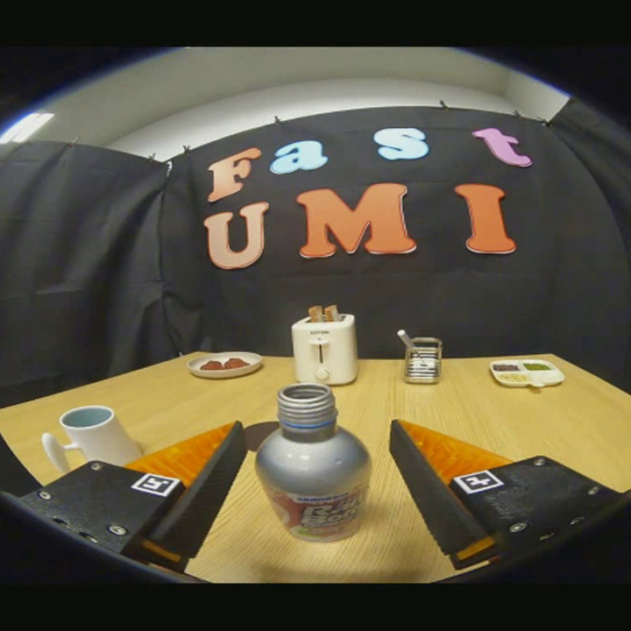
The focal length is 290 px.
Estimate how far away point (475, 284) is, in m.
0.765
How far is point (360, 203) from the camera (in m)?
0.830
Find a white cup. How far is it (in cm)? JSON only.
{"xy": [93, 435], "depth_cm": 24.3}
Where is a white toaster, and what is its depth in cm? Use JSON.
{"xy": [324, 349], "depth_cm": 59.6}
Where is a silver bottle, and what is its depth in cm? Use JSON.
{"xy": [312, 473], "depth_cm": 14.2}
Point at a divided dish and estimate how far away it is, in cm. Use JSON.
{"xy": [527, 372], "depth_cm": 49.0}
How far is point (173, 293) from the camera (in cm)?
109.1
